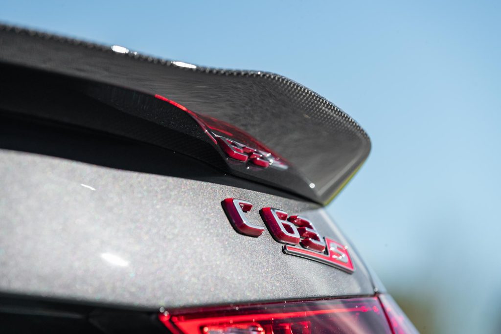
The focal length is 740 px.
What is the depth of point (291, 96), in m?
0.604
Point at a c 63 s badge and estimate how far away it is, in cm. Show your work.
Location: (290, 234)
Edge pixels: (222, 203), (352, 262)
Apparent span = √((352 - 222)² + (262 - 203)²) = 143 px
Physical span ≈ 12.0 cm
Depth = focal length × physical span / apparent span = 740 × 12.0 / 143 = 62.1 cm
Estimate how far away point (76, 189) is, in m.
0.506
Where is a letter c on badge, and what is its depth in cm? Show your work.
Location: (240, 217)
Edge pixels: (226, 198), (256, 236)
Apparent span = √((256 - 226)² + (236 - 198)²) = 48 px
Physical span ≈ 3.7 cm
Depth = focal length × physical span / apparent span = 740 × 3.7 / 48 = 57.0 cm
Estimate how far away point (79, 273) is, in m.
0.480
